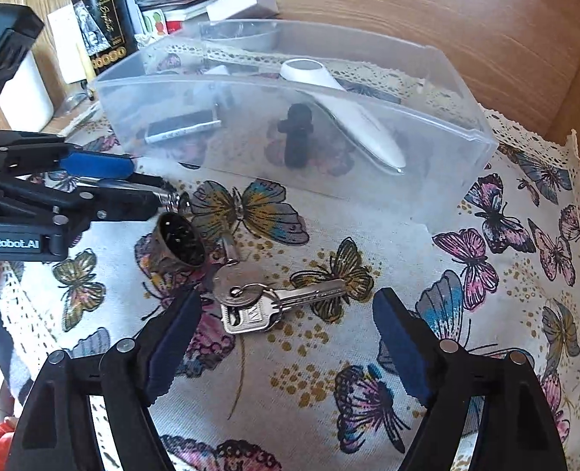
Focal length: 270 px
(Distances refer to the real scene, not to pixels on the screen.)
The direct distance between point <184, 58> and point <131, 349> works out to 0.275 m.
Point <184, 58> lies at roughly 0.218 m from the camera.
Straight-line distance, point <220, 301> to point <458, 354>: 0.098 m.
